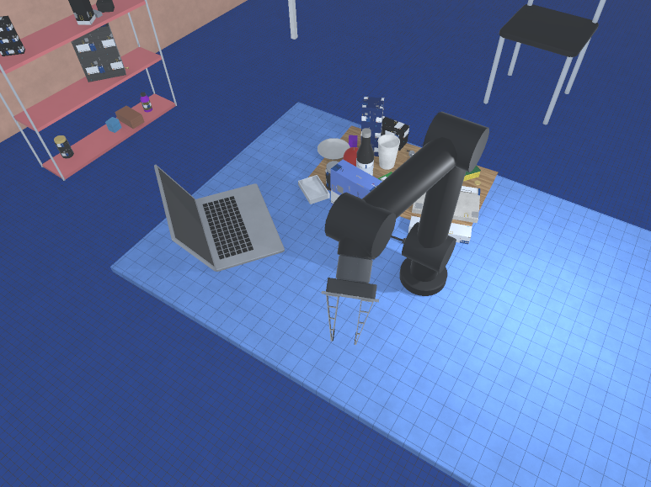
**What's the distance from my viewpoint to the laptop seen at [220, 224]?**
About 1.70 m

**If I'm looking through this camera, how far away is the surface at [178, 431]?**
About 1.87 m

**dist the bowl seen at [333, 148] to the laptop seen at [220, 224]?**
About 0.55 m

